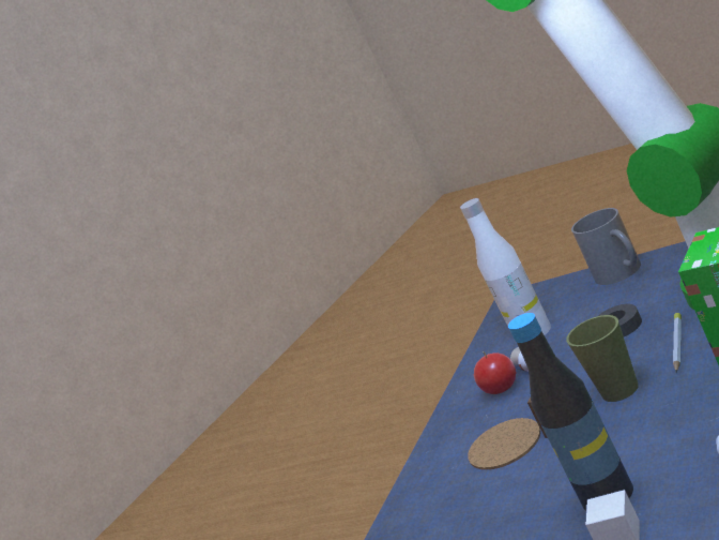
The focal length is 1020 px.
Of the spot at (695, 115) and the spot at (511, 312), the camera is farther from the spot at (511, 312).
The coaster @ (504, 444) and the block @ (612, 518) differ in depth, and the closer of them is the block.
The spot at (452, 456) is at a depth of 1.35 meters.
Checking the spot at (510, 255) against the spot at (603, 392), the one with less depth is the spot at (603, 392).
The distance from the coaster @ (504, 444) to the bottle @ (502, 269) is 0.30 meters.
